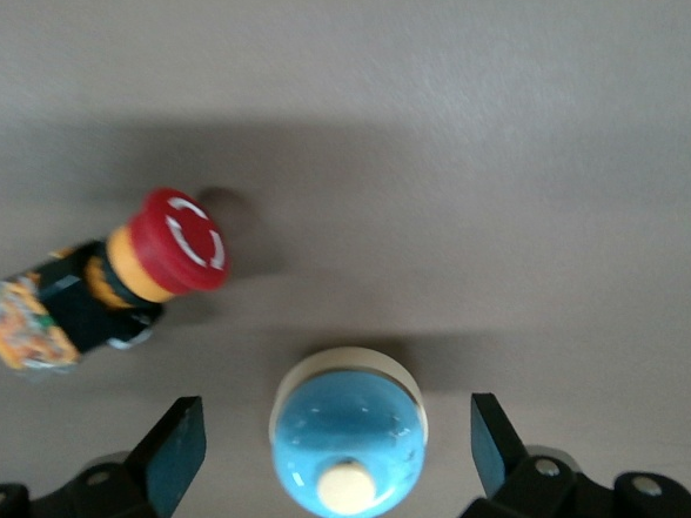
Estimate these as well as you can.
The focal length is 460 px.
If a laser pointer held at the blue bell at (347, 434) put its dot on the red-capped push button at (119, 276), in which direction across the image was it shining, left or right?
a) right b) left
b) left

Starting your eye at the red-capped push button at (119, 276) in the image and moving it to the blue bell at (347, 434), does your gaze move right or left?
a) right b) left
a) right

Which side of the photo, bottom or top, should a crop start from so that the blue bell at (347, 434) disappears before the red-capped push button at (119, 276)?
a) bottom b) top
a) bottom

